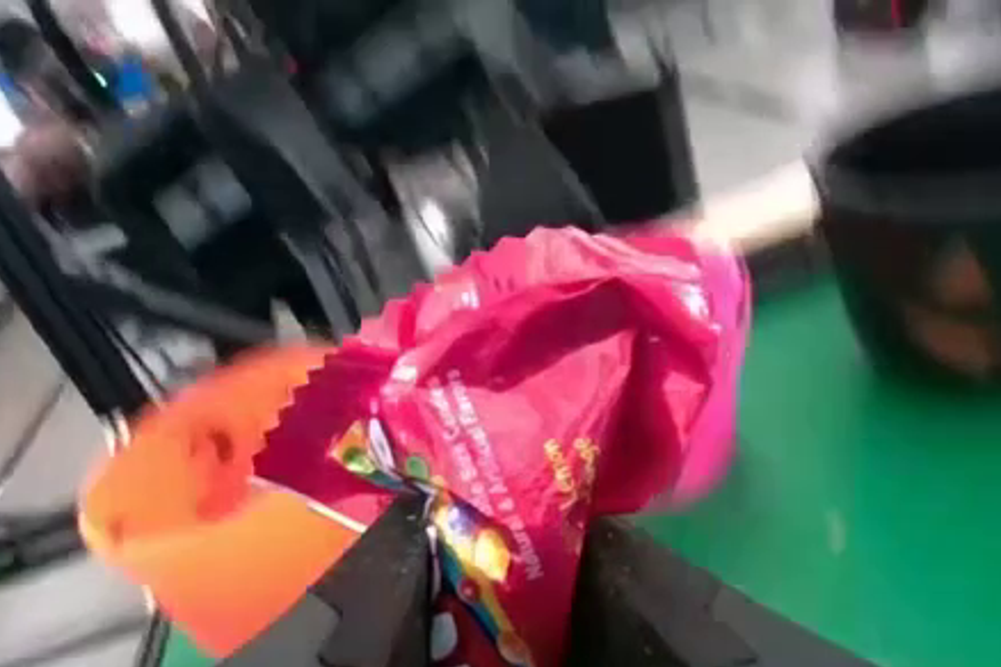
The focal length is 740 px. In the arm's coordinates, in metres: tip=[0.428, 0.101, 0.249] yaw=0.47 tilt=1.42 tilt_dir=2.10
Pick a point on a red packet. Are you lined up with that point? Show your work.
Red packet: at (471, 569)
Where the gripper would land, going straight down: (483, 532)
Gap right in the picture ≈ 0.000 m
Gap up in the picture ≈ -0.019 m
Picture right, in the arm's axes = (cos(yaw), sin(yaw)) = (cos(0.47), sin(0.47)) = (0.892, 0.453)
Picture up, in the arm's axes = (-sin(yaw), cos(yaw)) = (-0.453, 0.892)
Move = gap right · picture right + gap up · picture up = 0.000 · (0.892, 0.453) + (-0.019) · (-0.453, 0.892) = (0.009, -0.017) m
Goal = tip + move = (0.428, 0.101) + (0.009, -0.017) = (0.437, 0.084) m
Distance to move = √(0.009² + (-0.017)²) = 0.019 m
Lined up (within 0.02 m)? 0.019 < 0.02, so yes
